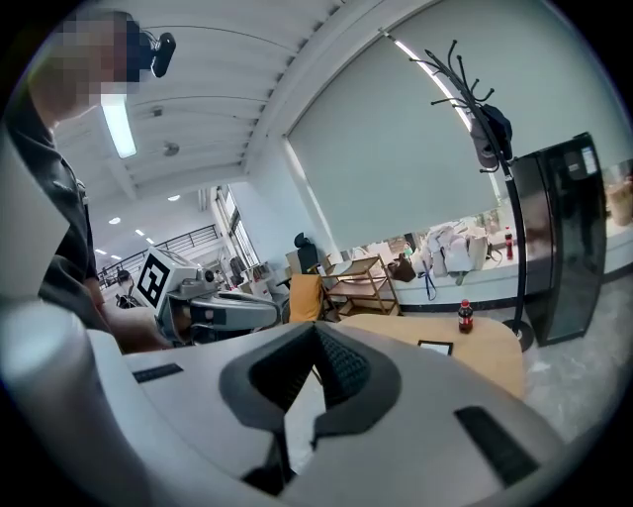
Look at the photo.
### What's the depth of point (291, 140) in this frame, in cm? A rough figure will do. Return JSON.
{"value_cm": 183}

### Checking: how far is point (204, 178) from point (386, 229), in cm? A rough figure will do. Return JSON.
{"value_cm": 278}

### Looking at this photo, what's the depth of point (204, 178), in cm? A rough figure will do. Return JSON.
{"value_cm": 198}

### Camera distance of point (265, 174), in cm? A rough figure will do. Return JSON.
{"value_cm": 217}

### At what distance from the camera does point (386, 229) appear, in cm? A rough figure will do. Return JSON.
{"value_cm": 143}

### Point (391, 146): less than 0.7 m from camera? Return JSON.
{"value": false}

